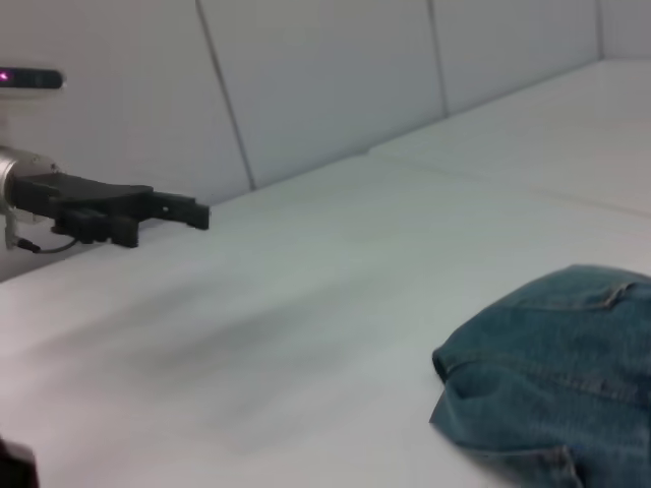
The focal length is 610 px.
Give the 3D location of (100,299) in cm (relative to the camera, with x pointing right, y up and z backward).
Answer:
(-26.8, -6.2, -71.7)

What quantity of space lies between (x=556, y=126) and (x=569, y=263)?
0.448 meters

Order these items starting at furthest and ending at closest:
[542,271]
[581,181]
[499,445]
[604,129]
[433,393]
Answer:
[604,129]
[581,181]
[542,271]
[433,393]
[499,445]

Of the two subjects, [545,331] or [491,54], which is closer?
[545,331]

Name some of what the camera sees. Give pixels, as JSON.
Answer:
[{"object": "shorts", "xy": [554, 376]}]

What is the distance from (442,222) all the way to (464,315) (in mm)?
207

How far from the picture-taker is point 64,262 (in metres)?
0.870

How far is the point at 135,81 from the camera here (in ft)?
2.843

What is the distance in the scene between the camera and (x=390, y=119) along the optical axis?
107.0 centimetres

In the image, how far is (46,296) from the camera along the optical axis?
0.767m

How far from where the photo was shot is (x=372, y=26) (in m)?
1.005

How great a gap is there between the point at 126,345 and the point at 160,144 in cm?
40.0

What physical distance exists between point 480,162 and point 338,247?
0.283 meters

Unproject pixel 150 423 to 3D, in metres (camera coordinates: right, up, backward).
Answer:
(-0.137, -0.134, -0.469)

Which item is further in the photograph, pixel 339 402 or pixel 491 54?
pixel 491 54

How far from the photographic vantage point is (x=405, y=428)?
394 millimetres

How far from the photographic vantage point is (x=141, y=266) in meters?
0.780

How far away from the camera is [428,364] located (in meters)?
0.450
